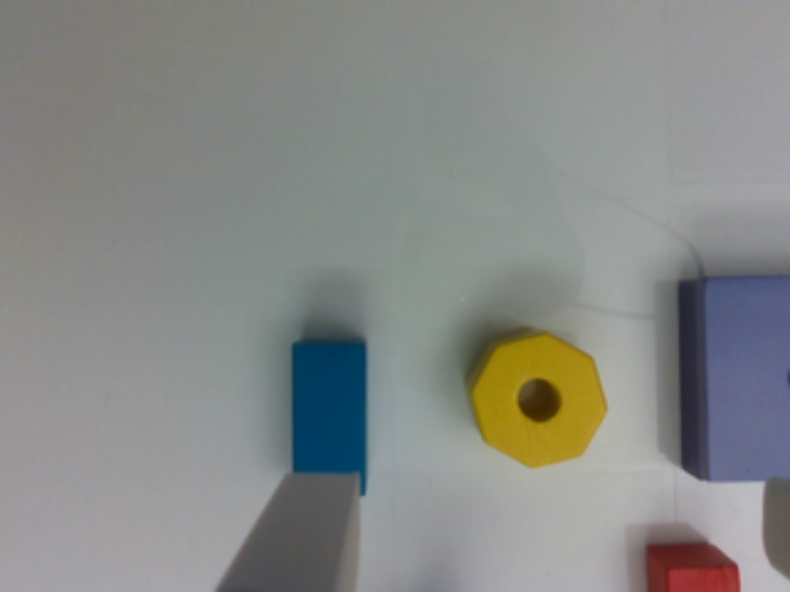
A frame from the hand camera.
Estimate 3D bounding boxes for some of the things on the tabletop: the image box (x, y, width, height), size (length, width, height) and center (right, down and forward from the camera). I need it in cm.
1. yellow heptagonal nut: [469, 333, 138, 136]; [5.0, 4.9, 2.9]; [5.6, 4.0, 30.7] cm

